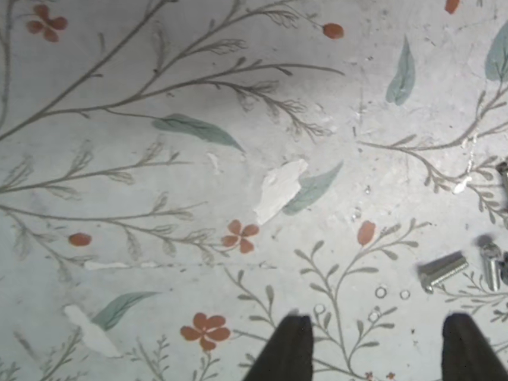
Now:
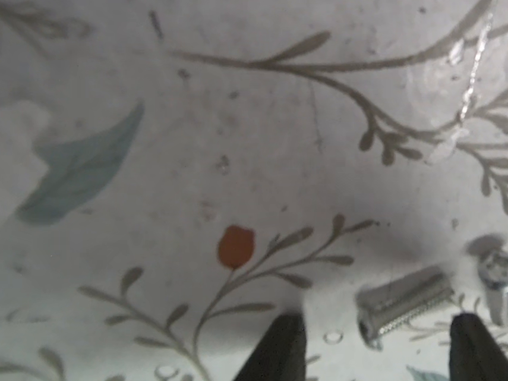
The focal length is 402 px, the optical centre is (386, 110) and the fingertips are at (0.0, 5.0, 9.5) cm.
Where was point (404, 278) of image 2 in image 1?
[442, 258]
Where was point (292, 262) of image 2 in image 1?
[389, 243]
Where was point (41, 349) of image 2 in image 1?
[267, 286]
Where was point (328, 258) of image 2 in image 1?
[406, 242]
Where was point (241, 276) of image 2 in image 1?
[365, 249]
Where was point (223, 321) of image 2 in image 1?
[352, 277]
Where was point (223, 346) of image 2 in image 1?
[349, 294]
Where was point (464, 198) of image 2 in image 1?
[471, 212]
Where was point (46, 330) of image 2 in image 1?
[273, 274]
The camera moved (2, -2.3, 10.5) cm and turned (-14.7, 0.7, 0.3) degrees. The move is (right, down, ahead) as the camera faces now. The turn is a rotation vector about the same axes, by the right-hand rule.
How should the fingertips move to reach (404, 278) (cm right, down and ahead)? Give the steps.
Match in image 1: (442, 258)
Lens distortion: small
Without the rotation = (442, 258) rotated by (14.7, -0.7, -0.3) degrees = (434, 148)
Shift in y = 148 − 278 = -130 px
Pixels from centre = 148 − 110 = 38 px
Depth = (focal length × move down − pixels from centre × move ahead) ÷ shift = (402 × (-2.3) − 38 × 10.5) ÷ (-130) = (-924.6 − 399) ÷ (-130) = -1323.6 ÷ (-130) = 10.2 cm
Right of the camera ≈ 0.5 cm
Down from the camera ≈ 4.0 cm
Offset = (right, down, depth) − fingertips = (0.5, 4.0, 10.2) − (0.0, 5.0, 9.5) = (0.5, -1.0, 0.7) cm
If I closed now, would that point be between the fingertips? maybe
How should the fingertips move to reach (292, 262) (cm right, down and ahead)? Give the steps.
Match in image 1: (389, 243)
Lens distortion: small
Without the rotation = (389, 243) rotated by (14.7, -0.7, -0.3) degrees = (384, 135)
Shift in y = 135 − 262 = -127 px
Pixels from centre = 135 − 110 = 25 px
Depth = (focal length × move down − pixels from centre × move ahead) ÷ shift = (402 × (-2.3) − 25 × 10.5) ÷ (-127) = (-924.6 − 262.5) ÷ (-127) = -1187.1 ÷ (-127) = 9.3 cm
Right of the camera ≈ -2.2 cm
Down from the camera ≈ 3.3 cm
Offset = (right, down, depth) − fingertips = (-2.2, 3.3, 9.3) − (0.0, 5.0, 9.5) = (-2.2, -1.7, -0.2) cm
If I closed now, would that point be between the fingertips? maybe
